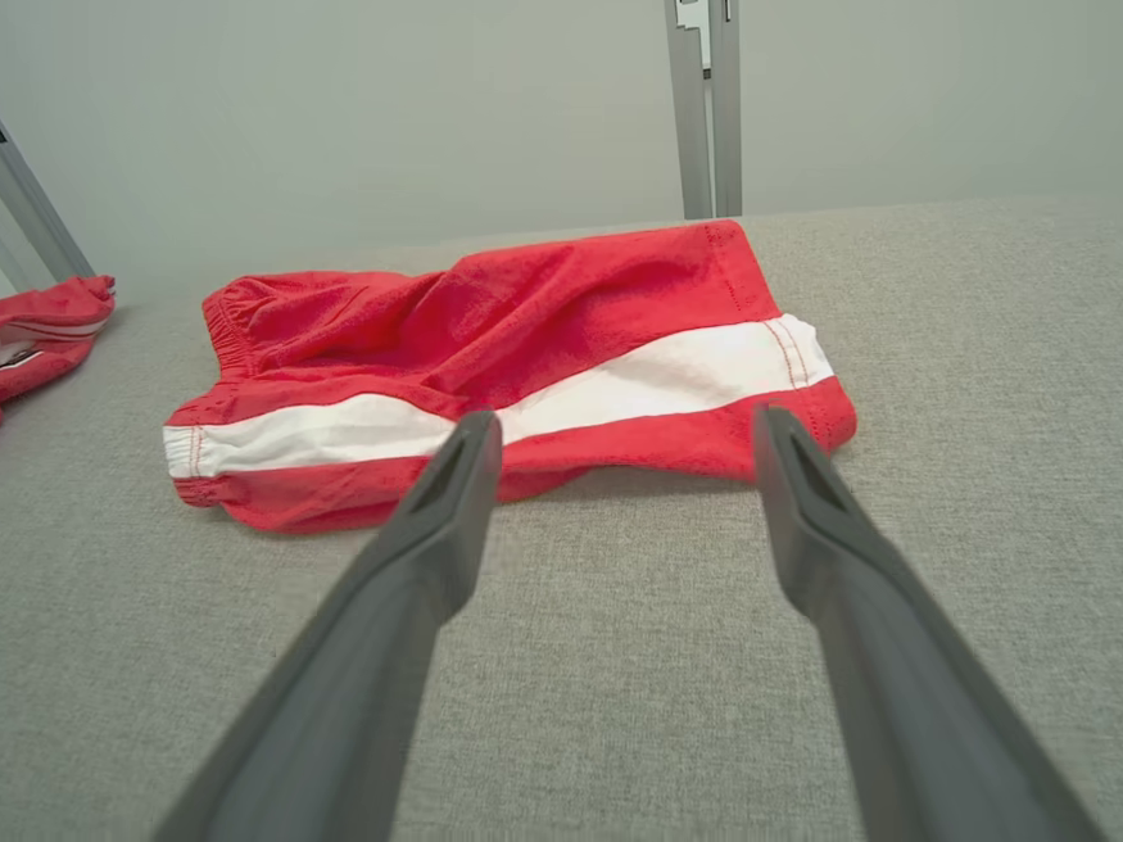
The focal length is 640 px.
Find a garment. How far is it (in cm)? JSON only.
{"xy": [612, 336], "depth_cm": 28.9}
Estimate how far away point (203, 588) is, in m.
0.265
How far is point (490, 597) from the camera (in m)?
0.239
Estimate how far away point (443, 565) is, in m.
0.081
